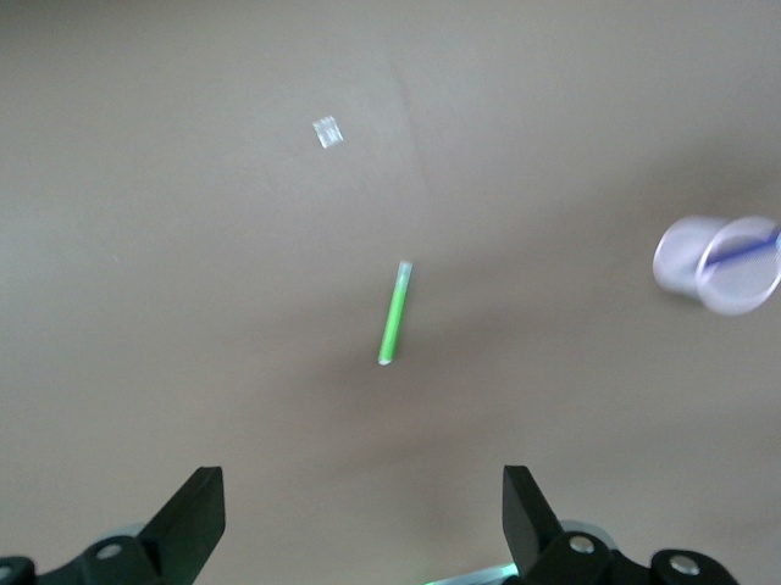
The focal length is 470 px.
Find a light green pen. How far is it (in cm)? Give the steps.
Location: (405, 268)
Edge pixels: (384, 364), (407, 262)
Size in pixels = √((407 - 384)² + (364 - 262)²) = 105 px
Physical size ≈ 13.4 cm
Depth = focal length × physical size / size in pixels = 470 × 13.4 / 105 = 60.0 cm
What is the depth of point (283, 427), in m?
0.63
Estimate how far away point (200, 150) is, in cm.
55.0
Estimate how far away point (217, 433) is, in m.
0.64
